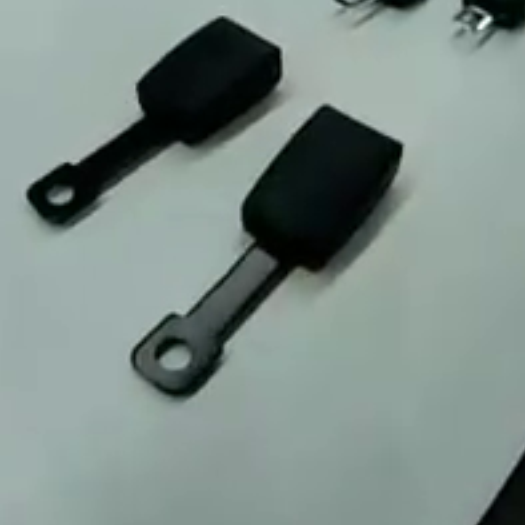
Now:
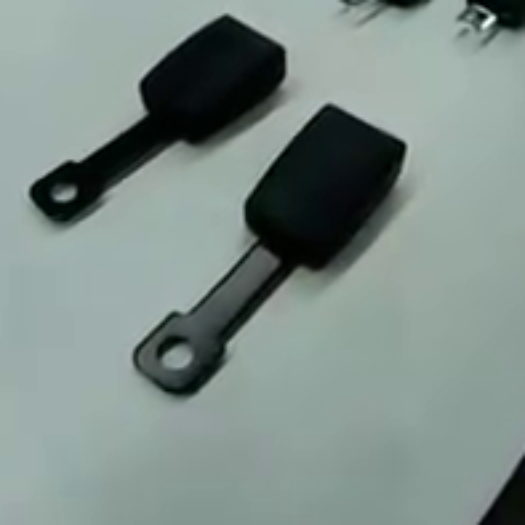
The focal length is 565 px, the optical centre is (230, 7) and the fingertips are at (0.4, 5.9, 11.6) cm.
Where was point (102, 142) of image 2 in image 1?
[99, 144]
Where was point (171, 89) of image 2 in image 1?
[168, 90]
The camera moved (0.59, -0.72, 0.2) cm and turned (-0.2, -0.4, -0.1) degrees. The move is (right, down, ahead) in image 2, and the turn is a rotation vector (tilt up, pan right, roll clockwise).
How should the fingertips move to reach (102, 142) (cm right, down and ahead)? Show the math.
In image 1: (99, 144)
Lens distortion: too large to triangulate
Estimated depth ≈ 29.1 cm
Right of the camera ≈ -6.9 cm
Down from the camera ≈ 7.2 cm
From the fingertips = (right, down, depth) − fingertips = (-6.9, 7.2, 29.1) − (0.4, 5.9, 11.6) = (-7.3, 1.3, 17.5) cm
Between the fingers? no
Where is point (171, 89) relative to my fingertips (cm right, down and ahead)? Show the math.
In image 1: (168, 90)
Lens distortion: small
With the camera's turn undone = (168, 90) rotated by (0.2, 0.4, 0.1) degrees = (172, 88)
Parallax in x = 172 − 171 = 1 px, too small to triangulate
Estimated depth ≈ 29.3 cm
Right of the camera = (x − centre x) × depth / focal length = (171 − 230) × 29.3 / 565 = -3.1 cm
Down from the camera = (y − centre y) × depth / focal length = (89 − 7) × 29.3 / 565 = 4.3 cm
From the fingertips = (right, down, depth) − fingertips = (-3.1, 4.3, 29.3) − (0.4, 5.9, 11.6) = (-3.5, -1.6, 17.7) cm
Between the fingers? no
